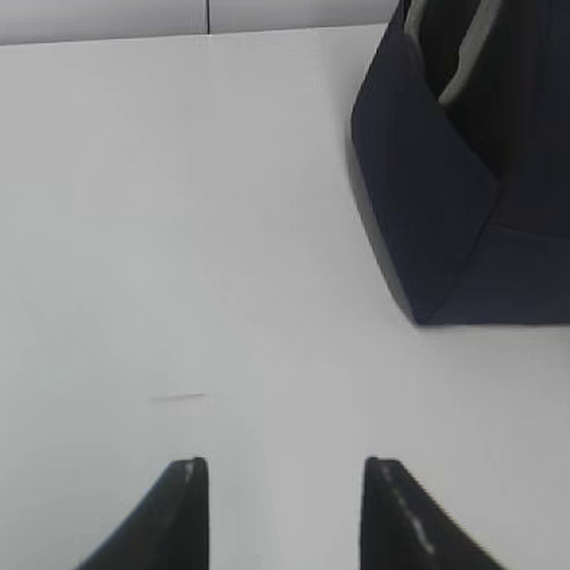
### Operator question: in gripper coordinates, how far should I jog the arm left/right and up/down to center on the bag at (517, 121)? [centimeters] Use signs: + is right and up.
12.5, 4.1

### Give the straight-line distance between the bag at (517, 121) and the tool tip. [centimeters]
30.4

